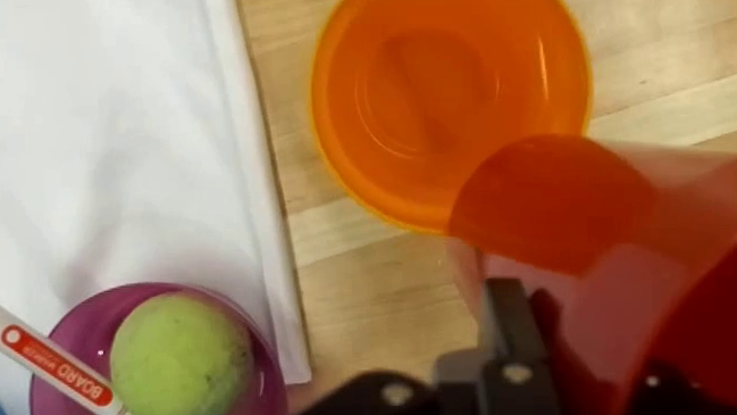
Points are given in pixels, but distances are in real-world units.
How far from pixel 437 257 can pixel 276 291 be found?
0.272 feet

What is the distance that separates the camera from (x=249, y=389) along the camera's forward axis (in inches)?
15.43

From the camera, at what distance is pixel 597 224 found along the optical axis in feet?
0.508

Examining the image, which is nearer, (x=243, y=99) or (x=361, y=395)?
(x=361, y=395)

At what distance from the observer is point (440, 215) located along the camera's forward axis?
0.286 meters

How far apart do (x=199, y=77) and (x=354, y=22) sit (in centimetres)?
15.8

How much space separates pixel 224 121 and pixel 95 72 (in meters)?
0.065

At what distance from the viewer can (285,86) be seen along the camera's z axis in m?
0.410

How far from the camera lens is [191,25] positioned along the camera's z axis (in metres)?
0.400

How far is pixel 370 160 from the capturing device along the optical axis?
282 millimetres

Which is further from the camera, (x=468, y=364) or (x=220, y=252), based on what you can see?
(x=220, y=252)

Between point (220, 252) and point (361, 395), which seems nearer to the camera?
point (361, 395)

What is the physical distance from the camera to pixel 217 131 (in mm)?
408

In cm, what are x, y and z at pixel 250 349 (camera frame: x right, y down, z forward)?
(-5.5, 6.7, 38.9)

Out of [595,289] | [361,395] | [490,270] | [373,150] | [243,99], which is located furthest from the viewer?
[243,99]

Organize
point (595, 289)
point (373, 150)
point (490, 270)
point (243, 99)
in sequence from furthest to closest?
point (243, 99) > point (373, 150) > point (490, 270) > point (595, 289)

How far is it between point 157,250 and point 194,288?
0.089ft

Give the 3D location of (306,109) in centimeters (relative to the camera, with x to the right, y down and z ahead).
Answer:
(-3.0, -4.8, 41.1)

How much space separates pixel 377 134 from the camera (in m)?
0.285

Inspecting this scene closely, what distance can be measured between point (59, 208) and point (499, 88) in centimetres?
24.0

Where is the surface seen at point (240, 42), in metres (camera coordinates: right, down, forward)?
(-0.061, -0.078, 0.401)

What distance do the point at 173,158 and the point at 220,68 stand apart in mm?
50

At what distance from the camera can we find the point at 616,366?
0.120m
